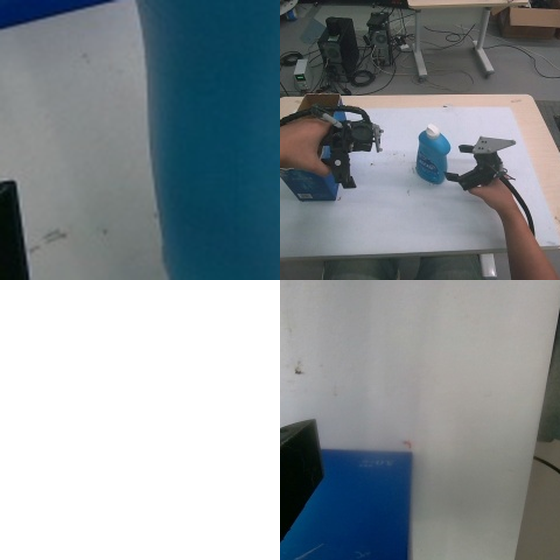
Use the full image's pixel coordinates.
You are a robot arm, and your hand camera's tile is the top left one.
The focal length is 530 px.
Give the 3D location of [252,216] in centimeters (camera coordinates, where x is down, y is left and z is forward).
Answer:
(1.6, -2.3, 10.6)

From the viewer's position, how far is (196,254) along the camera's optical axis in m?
0.120

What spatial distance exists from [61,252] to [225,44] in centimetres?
15.9

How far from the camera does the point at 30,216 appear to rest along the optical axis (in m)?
0.239

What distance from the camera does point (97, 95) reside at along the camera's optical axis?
30.6 cm

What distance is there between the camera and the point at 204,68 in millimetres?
86

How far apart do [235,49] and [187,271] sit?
0.213 feet

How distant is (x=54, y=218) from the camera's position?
236mm

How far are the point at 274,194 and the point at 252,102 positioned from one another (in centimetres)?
2.4

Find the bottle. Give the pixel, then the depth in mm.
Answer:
[249, 133], 94 mm

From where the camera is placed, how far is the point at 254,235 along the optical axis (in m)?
0.110

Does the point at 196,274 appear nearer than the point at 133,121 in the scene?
Yes

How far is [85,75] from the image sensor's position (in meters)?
0.324

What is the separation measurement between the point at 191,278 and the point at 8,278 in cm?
5.1

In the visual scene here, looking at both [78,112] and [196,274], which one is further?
[78,112]

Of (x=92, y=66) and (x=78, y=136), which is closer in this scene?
(x=78, y=136)

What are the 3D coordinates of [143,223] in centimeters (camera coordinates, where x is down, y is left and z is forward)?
(3.6, -0.2, 22.7)

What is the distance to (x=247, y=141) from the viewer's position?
0.095m
